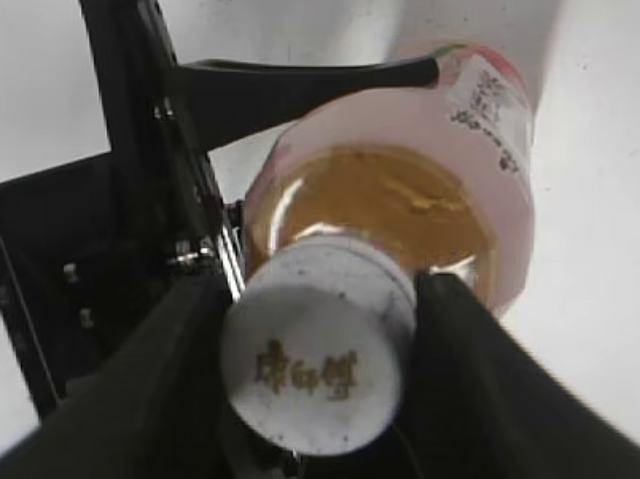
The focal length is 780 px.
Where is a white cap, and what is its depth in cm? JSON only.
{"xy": [316, 366], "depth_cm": 10.7}
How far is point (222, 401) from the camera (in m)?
0.114
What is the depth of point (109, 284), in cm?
18.9
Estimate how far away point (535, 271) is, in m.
0.322
